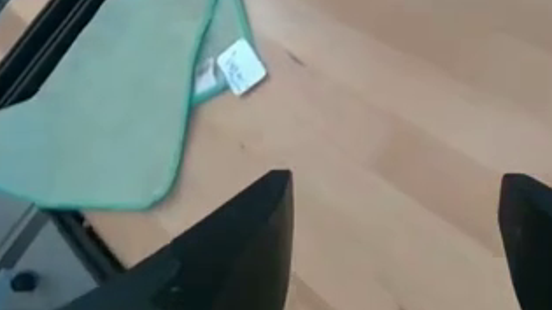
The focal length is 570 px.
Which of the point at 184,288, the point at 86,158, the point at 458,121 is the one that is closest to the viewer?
the point at 184,288

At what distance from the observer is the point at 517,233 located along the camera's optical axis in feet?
0.307

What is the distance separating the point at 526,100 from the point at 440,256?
12.4 cm

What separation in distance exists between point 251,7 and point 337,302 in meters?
0.297

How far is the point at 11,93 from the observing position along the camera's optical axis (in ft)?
2.258

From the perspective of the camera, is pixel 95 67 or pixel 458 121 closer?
pixel 458 121

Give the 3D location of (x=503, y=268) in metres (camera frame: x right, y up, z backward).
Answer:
(0.145, -0.073, -0.356)

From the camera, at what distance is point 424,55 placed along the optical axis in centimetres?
43.7

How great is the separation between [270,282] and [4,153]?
23.29 inches

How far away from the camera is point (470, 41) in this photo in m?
0.419

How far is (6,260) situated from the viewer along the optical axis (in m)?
1.949

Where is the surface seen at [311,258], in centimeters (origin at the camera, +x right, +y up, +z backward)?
(2.8, -7.6, -43.4)

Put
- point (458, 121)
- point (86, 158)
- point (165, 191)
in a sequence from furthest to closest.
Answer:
point (86, 158) → point (165, 191) → point (458, 121)

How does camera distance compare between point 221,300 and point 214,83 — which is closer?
point 221,300

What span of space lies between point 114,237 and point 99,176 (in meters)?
0.065

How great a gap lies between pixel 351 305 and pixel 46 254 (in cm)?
165.7

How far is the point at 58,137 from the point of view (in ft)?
2.043

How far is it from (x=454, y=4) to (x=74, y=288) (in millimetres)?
1572

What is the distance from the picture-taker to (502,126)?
38.5cm

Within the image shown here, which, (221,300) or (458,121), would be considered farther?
(458,121)

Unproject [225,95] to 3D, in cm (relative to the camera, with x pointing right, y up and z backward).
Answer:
(-4.6, 5.6, -53.8)

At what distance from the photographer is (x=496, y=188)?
374mm

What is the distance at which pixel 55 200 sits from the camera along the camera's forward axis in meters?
0.593
